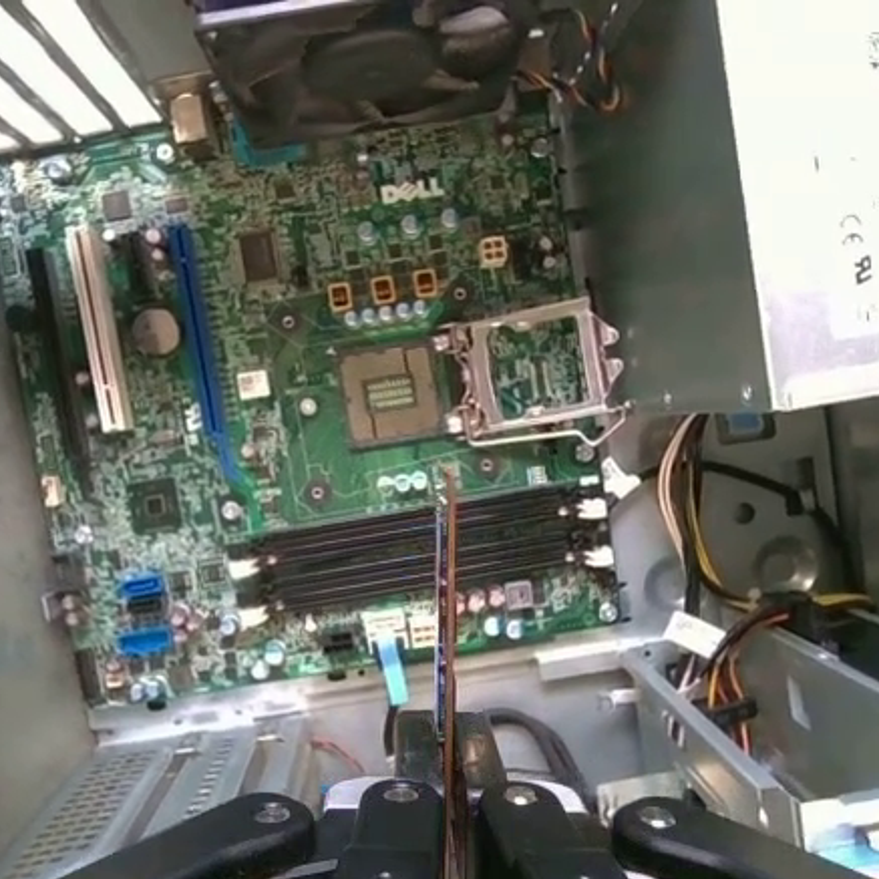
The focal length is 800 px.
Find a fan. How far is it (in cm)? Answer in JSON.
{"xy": [308, 71], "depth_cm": 23.3}
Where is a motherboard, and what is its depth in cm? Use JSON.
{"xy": [258, 353], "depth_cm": 34.4}
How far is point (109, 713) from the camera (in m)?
0.36
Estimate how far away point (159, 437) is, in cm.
34.3
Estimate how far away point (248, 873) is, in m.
0.10
